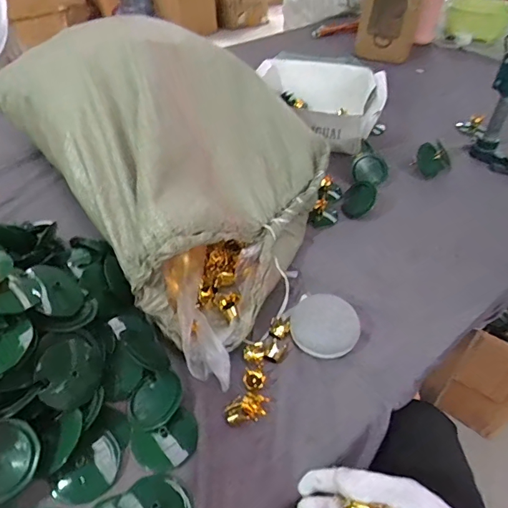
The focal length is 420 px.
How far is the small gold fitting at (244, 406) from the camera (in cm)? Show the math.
Opposite edges: (224, 411), (269, 402)
True span ≈ 5.6 cm
Span in pixels = √((269 - 224)² + (411 - 402)²) = 46 px
Distance = focal length × true span / span in pixels = 420 × 5.6 / 46 = 51.1 cm
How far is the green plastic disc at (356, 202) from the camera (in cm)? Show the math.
Opposite edges: (358, 181), (358, 218)
True span ≈ 6.9 cm
Span in pixels = 218 - 181 = 37 px
Distance = focal length × true span / span in pixels = 420 × 6.9 / 37 = 78.3 cm
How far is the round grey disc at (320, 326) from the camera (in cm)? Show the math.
Opposite edges: (290, 326), (360, 326)
True span ≈ 9.8 cm
Span in pixels = 360 - 290 = 70 px
Distance = focal length × true span / span in pixels = 420 × 9.8 / 70 = 58.8 cm
